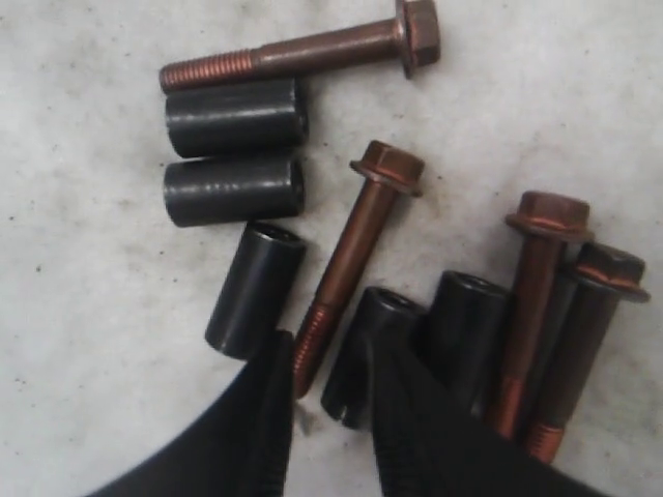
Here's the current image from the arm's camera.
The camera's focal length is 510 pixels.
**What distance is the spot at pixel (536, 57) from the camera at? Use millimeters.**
Close to 130 mm.

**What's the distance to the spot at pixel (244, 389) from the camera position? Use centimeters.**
About 8.8 cm from the camera.

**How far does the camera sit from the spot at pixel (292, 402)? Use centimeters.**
Estimated at 11.0 cm.

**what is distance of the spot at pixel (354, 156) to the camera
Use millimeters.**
The spot at pixel (354, 156) sits about 137 mm away.

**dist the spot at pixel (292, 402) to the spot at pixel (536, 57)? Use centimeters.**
I get 10.3 cm.

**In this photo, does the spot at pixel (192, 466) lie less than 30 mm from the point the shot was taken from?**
no

